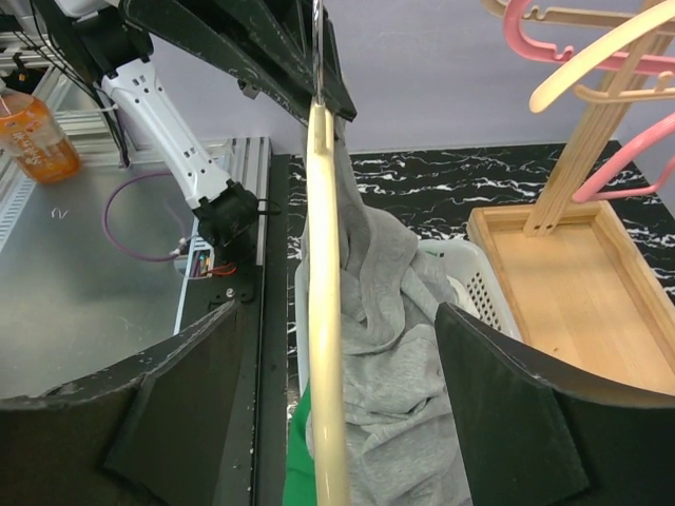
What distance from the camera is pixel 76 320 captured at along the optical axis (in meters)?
0.637

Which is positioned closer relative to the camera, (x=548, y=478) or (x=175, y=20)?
(x=548, y=478)

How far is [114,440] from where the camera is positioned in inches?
2.59

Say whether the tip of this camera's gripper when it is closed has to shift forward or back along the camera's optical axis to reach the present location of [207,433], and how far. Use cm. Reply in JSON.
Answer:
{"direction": "back", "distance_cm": 4.0}

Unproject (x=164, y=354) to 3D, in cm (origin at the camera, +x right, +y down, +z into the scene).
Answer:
(-4.1, 2.2, 9.5)

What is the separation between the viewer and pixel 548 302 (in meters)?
0.636

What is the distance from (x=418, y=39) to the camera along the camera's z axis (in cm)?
74.2

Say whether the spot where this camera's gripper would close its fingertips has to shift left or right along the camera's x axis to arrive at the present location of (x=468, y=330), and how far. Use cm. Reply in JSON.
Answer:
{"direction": "right", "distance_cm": 3.6}

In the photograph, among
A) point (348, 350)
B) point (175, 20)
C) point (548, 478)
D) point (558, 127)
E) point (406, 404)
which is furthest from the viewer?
point (558, 127)

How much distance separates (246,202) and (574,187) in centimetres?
49.3

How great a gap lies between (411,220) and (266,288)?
285 mm

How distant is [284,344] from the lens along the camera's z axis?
613mm

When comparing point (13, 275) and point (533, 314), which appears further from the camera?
point (13, 275)

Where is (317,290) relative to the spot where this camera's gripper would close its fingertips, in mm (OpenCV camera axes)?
(-7, -7, 1)

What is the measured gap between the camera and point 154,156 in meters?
0.859

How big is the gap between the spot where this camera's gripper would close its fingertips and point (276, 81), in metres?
0.136

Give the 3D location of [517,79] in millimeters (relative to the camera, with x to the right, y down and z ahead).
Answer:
(350, -354, 815)

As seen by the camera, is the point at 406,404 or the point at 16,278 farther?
the point at 16,278

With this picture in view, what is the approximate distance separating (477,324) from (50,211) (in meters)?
0.891

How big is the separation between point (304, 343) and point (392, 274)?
0.152 metres

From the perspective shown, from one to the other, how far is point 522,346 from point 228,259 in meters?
0.614

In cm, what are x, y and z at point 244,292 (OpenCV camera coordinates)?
(-15.4, 5.5, 65.4)

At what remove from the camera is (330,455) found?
5.11 inches

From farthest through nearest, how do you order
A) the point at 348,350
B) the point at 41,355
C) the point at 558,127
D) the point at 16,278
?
1. the point at 558,127
2. the point at 16,278
3. the point at 41,355
4. the point at 348,350

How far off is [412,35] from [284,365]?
609mm

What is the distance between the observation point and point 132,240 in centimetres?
72.9

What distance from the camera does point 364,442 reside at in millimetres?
356
